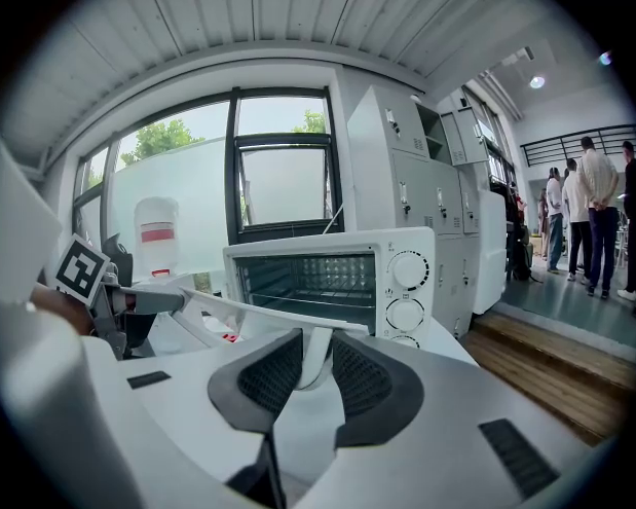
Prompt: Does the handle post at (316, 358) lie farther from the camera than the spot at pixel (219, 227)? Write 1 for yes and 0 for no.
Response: 0

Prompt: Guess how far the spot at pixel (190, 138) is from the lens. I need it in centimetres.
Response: 103.9 cm

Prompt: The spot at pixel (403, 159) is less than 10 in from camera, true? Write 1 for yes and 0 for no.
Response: 0

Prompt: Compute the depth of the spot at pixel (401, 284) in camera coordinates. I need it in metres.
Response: 0.184 m

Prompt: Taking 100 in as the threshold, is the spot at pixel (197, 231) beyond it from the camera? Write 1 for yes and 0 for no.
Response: 0

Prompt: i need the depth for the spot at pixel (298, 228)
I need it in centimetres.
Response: 128.9 cm

